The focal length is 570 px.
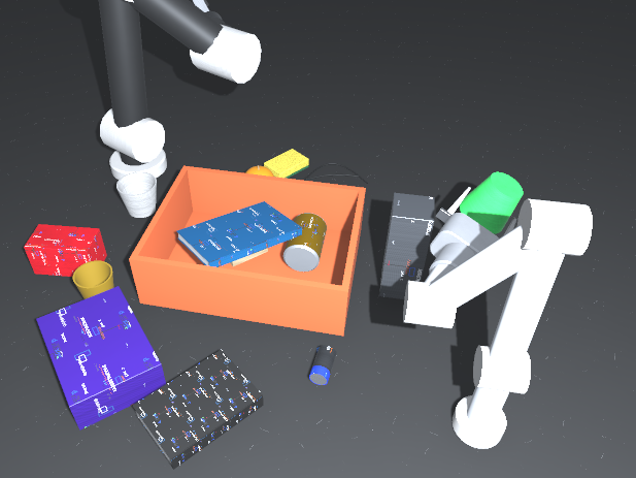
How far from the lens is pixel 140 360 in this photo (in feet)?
3.034

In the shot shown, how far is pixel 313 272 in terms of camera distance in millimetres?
1184

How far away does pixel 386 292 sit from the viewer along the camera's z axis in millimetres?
1135

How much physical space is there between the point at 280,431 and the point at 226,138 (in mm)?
878

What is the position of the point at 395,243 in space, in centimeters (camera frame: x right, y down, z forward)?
(13.9, 0.7, 104.7)

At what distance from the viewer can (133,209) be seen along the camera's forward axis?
4.170 feet

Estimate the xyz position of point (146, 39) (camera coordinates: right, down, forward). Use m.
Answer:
(-0.611, -0.709, 2.016)

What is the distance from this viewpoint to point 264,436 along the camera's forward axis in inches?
35.94

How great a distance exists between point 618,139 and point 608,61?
1.678 ft

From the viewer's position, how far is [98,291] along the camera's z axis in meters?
1.040

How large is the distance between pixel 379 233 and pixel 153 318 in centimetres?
52.1

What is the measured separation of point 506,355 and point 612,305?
485mm

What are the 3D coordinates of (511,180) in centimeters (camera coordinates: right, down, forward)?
(33.9, -10.3, 102.9)

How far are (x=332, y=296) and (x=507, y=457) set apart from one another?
1.216ft

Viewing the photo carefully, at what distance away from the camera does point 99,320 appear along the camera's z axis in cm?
98.3

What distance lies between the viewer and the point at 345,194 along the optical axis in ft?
3.981

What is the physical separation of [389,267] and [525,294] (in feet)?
1.264

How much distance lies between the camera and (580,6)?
234.2 centimetres
